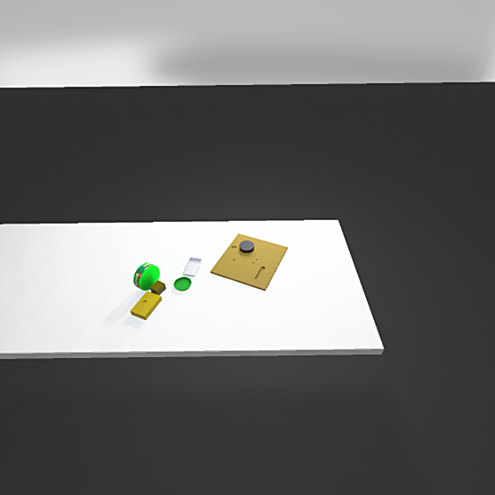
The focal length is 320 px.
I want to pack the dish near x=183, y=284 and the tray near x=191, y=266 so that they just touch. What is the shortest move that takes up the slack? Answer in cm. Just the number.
1.1
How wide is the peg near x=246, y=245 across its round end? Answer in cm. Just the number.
5.3
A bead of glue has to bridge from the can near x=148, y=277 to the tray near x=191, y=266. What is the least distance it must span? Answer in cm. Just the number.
7.1
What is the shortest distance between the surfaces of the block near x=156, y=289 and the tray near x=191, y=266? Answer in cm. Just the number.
7.3
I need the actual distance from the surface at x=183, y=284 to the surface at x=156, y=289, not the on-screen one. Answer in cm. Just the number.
8.6
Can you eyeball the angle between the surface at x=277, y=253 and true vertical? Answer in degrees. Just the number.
90
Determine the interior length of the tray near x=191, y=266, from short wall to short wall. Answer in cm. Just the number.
7.7
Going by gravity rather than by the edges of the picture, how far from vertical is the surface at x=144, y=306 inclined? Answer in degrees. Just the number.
89
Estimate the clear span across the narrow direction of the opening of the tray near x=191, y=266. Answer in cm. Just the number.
4.1
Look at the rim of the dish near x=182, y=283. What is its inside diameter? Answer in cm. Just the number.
5.3
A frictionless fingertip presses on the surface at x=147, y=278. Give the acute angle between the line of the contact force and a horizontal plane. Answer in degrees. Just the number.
1
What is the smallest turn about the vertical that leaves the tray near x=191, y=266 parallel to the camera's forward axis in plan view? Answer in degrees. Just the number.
13
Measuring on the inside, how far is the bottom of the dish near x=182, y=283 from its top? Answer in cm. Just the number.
0.7
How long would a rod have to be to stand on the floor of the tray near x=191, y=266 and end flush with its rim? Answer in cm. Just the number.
0.8
